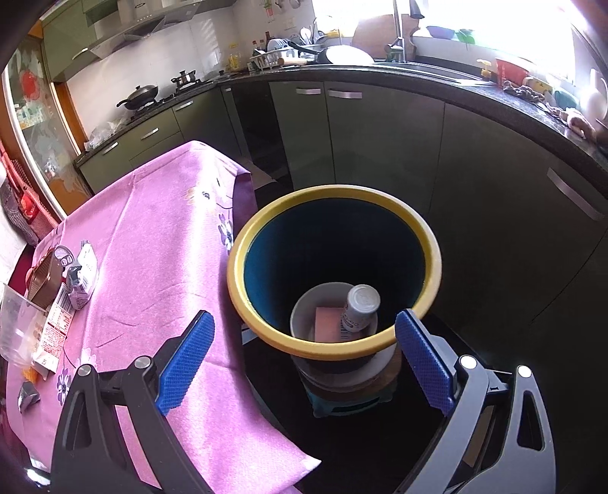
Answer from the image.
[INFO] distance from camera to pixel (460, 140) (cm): 34.8
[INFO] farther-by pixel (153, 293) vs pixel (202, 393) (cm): 5.7
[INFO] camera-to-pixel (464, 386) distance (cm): 5.2
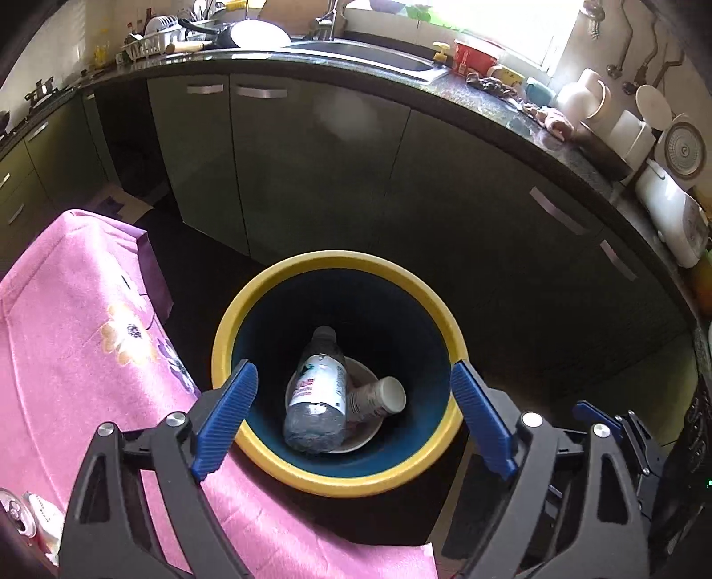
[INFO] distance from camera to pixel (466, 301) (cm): 64.7
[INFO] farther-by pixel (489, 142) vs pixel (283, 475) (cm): 18.0
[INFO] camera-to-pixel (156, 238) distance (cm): 99.6
